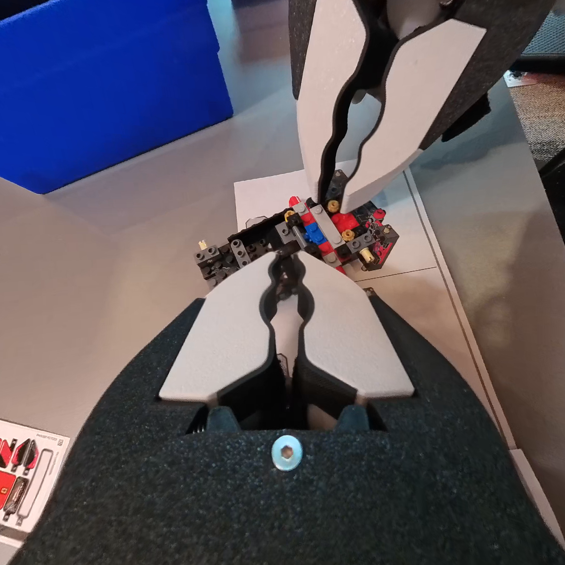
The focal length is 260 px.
The depth of point 203,279 is 181 mm.
The depth of the grey tabletop seen at 79,298 is 192 mm.
The depth of point 132,133 is 207 mm.
The depth of point 468,92 is 94 mm.
The depth of the blue plastic bin seen at 96,80 is 164 mm.
The depth of point 374,181 is 130 mm.
The z-distance from the camera to point 412,25 is 106 mm.
Point 252,244 sits 175 mm from the camera.
